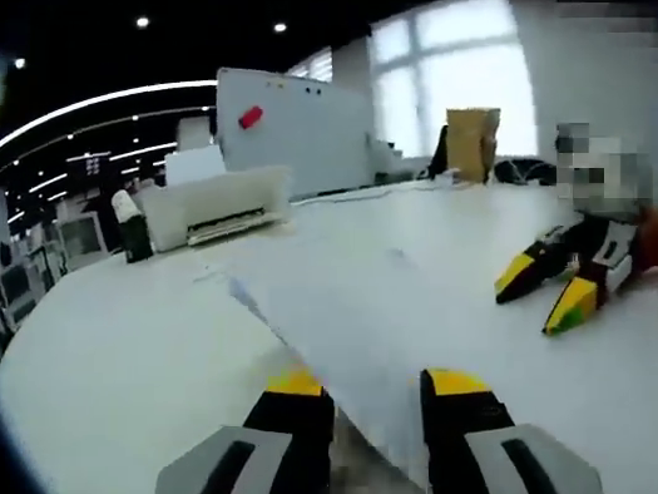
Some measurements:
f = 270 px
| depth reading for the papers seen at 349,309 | 223 millimetres |
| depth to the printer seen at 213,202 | 640 millimetres |
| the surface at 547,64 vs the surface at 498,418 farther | the surface at 547,64 |
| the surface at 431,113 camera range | 2259 millimetres |
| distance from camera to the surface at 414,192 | 1002 millimetres |
